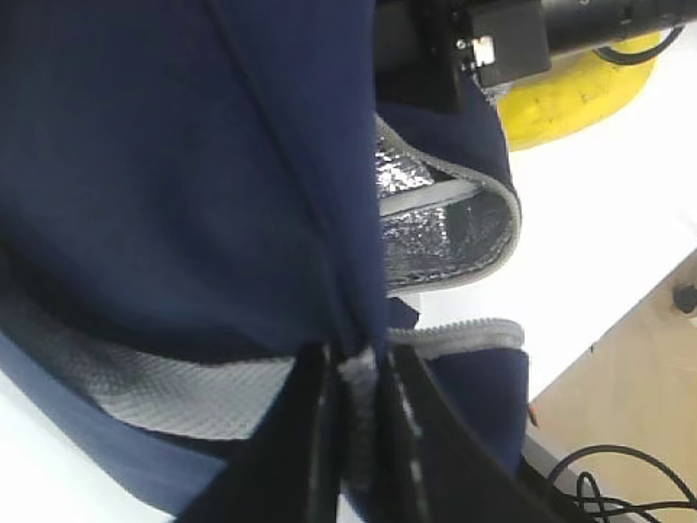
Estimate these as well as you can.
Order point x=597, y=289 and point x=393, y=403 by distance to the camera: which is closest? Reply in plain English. That's point x=393, y=403.
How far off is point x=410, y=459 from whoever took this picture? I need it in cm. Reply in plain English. That's 8.4 cm.
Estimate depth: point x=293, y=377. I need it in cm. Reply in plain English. Estimated at 10.6 cm.
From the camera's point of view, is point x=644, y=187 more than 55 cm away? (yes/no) No.
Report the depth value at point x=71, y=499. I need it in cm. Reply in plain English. It's roughly 25.8 cm from the lens.
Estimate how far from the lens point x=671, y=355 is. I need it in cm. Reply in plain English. The depth is 154.2 cm.
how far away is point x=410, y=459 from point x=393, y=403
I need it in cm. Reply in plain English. Estimated: 1.4 cm.
